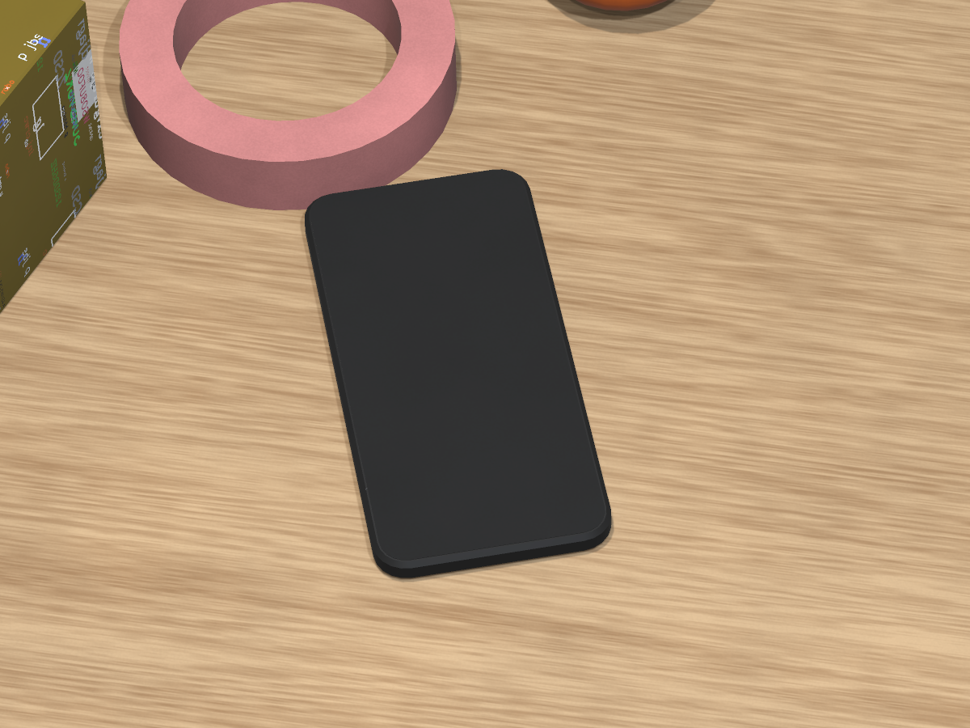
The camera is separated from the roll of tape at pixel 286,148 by 1.48 m.
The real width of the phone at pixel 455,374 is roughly 0.07 m.
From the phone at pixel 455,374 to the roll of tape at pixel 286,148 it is 0.10 m.
